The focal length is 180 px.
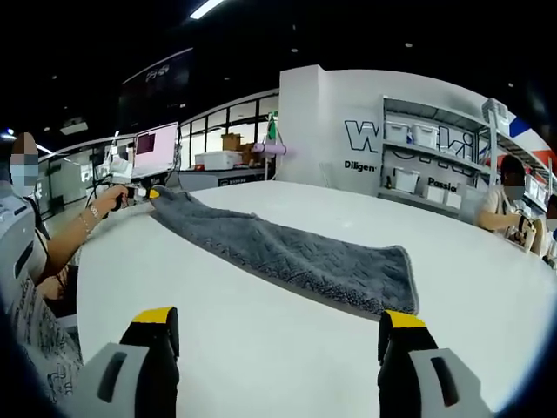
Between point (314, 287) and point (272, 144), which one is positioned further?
point (272, 144)

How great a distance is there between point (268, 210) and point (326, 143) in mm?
2447

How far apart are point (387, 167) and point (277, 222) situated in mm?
2440

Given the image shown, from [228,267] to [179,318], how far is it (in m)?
0.117

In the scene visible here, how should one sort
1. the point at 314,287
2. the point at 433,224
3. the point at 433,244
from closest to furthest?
the point at 314,287, the point at 433,244, the point at 433,224

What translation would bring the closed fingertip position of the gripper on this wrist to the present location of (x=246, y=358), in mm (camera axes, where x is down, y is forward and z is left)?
(65, 3, 40)

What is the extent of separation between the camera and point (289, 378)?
11.3 centimetres

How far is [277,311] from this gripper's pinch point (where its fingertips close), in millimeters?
80

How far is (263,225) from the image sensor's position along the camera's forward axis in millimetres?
345

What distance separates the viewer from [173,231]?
0.385 meters

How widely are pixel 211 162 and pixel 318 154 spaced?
1.576 meters

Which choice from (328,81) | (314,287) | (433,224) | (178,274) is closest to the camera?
(314,287)

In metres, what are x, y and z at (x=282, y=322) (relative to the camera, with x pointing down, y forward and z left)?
(0.106, 0.177, -0.004)

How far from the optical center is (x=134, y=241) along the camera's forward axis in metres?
0.318

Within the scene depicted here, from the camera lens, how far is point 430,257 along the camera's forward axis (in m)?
0.302

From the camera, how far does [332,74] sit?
2.159m

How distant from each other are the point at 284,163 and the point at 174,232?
2727 mm

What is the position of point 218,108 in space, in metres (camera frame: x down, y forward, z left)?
(-3.215, 4.210, 1.693)

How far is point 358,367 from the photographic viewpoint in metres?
0.117

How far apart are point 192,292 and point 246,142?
4.347m

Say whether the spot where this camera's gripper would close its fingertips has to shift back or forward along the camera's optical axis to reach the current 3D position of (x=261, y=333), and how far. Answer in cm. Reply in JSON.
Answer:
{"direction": "forward", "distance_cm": 3.4}

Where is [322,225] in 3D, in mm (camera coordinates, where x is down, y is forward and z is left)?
(4, 467, -113)

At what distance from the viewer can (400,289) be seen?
0.586 feet

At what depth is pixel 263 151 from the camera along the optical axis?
232.2 centimetres

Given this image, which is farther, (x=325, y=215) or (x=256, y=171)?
(x=256, y=171)

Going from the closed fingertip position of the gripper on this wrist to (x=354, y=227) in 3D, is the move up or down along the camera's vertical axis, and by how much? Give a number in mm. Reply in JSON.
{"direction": "up", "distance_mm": 44}

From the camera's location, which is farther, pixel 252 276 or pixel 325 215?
pixel 325 215
